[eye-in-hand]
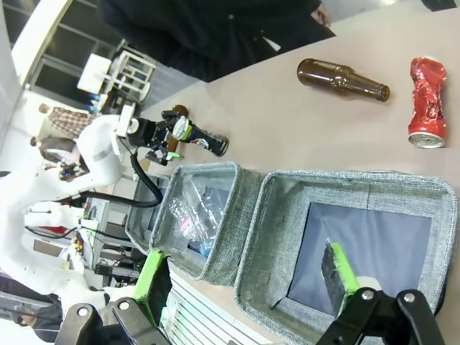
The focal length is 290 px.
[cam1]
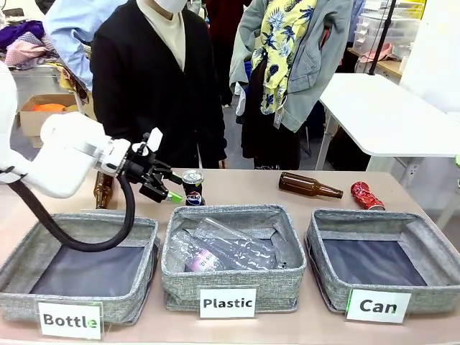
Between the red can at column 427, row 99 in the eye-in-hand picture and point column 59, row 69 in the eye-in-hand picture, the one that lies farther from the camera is point column 59, row 69 in the eye-in-hand picture.
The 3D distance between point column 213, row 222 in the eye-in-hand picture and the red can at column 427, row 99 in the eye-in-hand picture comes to 497 mm.
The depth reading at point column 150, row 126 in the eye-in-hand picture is 741 mm.
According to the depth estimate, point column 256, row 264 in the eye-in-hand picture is 439 mm from the camera.
